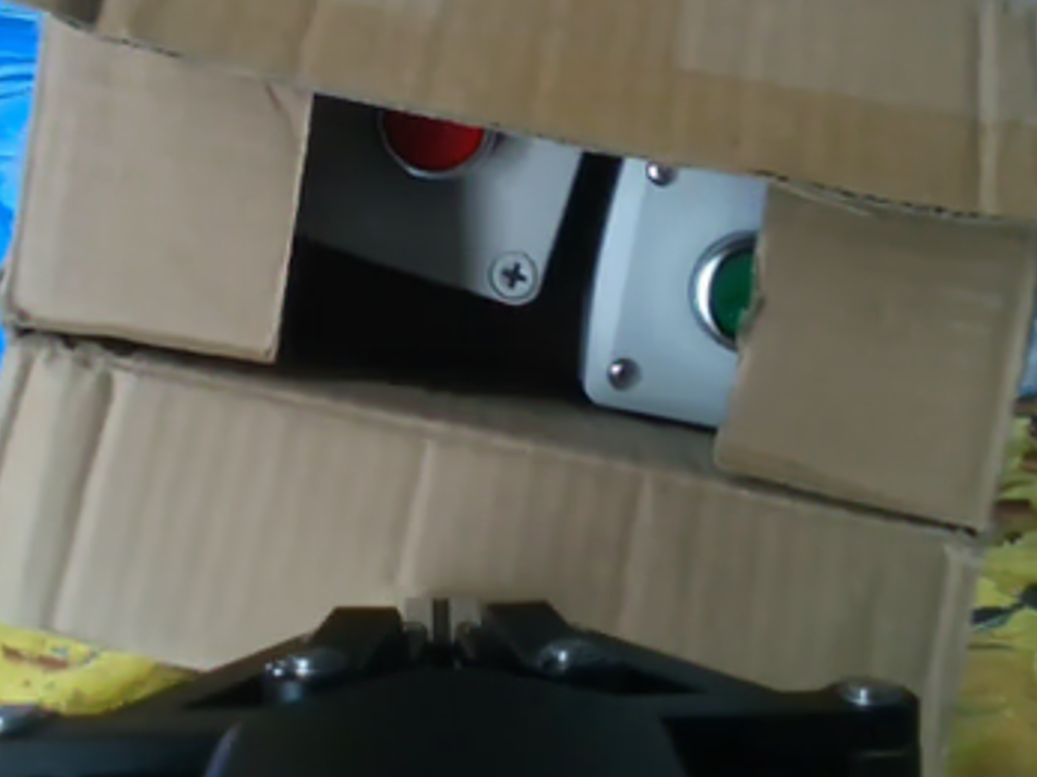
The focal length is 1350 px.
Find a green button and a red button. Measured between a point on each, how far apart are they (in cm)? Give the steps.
Green button: at (727, 285), depth: about 32.7 cm
Red button: at (431, 141), depth: about 32.2 cm
Gap across the image: about 7.9 cm
Depth gap = 32.7 - 32.2 = 0.5 cm
Distance = sqrt(gap across the image^2 + depth gap^2) = sqrt(7.9^2 + 0.5^2) = 7.9 cm
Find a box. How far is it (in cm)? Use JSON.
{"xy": [503, 294], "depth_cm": 32.8}
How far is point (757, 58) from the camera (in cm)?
25.8
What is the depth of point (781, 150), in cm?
24.8
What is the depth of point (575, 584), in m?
0.272
